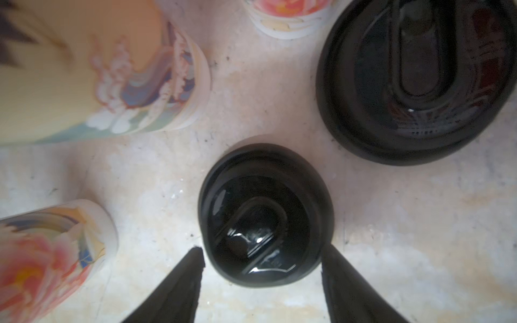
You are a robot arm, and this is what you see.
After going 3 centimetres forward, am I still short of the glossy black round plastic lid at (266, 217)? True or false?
false

